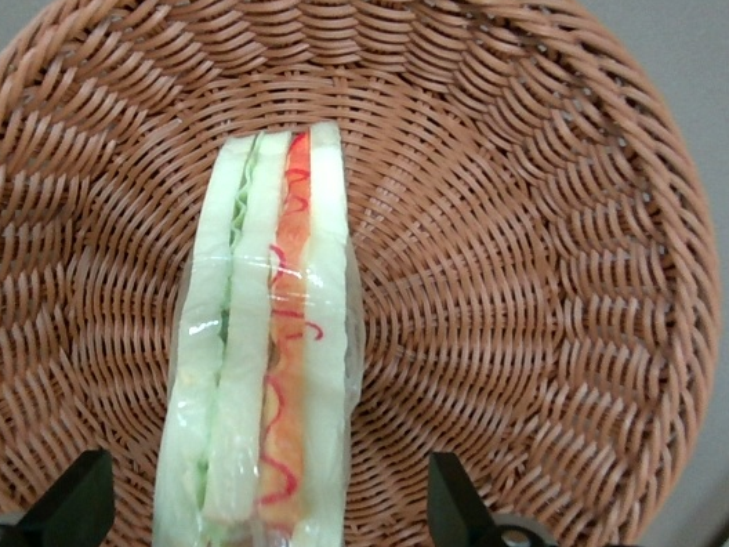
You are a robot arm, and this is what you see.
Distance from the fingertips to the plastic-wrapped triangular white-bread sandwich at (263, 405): 3.3 cm.
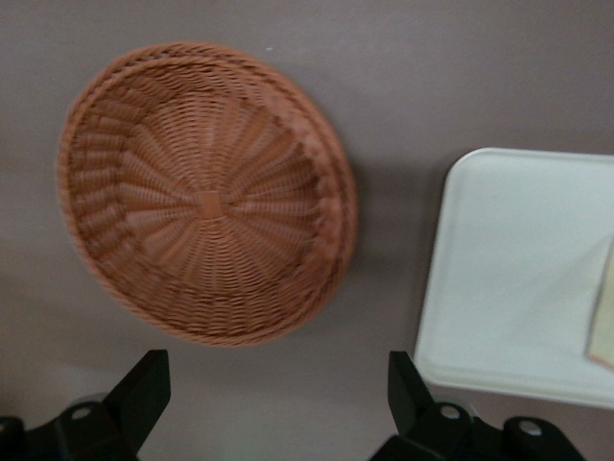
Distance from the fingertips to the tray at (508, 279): 30.8 cm.
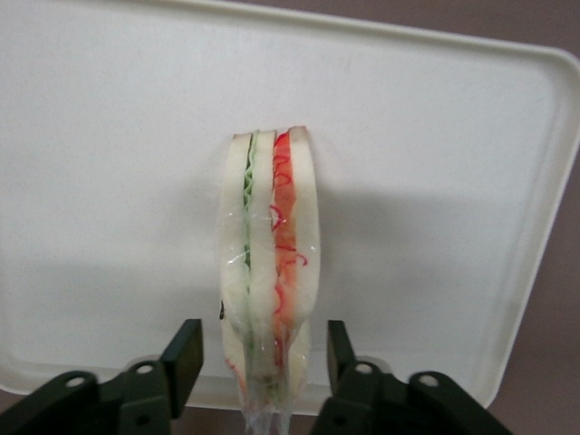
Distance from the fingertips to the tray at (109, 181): 14.3 cm.
